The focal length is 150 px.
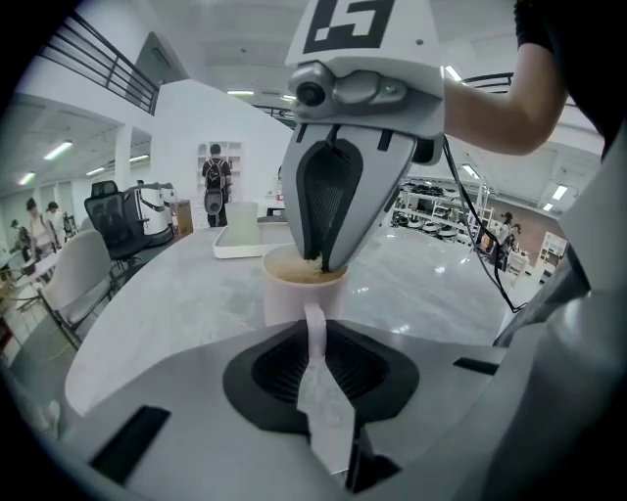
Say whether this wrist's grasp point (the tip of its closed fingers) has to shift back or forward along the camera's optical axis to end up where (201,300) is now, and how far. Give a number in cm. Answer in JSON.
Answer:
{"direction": "forward", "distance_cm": 7.6}

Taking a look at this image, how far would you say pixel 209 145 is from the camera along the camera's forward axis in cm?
227.0

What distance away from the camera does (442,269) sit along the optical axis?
0.343 meters

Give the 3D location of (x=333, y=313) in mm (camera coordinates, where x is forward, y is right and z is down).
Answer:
(110, 15, 51)

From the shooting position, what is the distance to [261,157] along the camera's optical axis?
2760 millimetres

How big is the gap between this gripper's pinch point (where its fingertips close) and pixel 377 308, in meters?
0.138

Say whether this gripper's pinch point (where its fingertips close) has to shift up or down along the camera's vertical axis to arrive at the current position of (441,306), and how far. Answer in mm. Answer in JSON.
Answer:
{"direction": "down", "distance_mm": 49}

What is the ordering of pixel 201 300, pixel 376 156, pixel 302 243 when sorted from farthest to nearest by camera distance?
pixel 201 300
pixel 302 243
pixel 376 156

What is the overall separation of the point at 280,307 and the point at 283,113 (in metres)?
5.663

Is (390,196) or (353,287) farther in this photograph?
(353,287)

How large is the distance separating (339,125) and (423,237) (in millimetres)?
811

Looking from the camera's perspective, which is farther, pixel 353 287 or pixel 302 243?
pixel 353 287

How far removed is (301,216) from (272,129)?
3759 mm

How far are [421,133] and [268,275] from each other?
14.1cm

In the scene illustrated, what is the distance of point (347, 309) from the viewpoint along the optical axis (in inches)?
8.13

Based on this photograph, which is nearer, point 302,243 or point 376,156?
point 376,156

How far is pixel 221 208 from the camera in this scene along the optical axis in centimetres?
232.1

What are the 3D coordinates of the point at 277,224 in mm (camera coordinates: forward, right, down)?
(566, -145, -97)

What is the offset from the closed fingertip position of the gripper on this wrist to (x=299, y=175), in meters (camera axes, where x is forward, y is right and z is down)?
(0.009, -0.021, -0.117)

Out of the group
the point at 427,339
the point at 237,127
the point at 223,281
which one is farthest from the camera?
the point at 237,127

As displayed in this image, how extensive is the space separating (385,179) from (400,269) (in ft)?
1.010

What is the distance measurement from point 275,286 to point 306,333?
0.039 m

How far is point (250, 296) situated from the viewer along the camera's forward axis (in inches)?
8.35

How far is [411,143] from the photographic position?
0.072 metres

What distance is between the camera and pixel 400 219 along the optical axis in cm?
335.7

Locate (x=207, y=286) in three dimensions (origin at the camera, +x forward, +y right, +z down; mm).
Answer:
(219, -185, 64)

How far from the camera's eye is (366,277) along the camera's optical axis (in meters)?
0.292
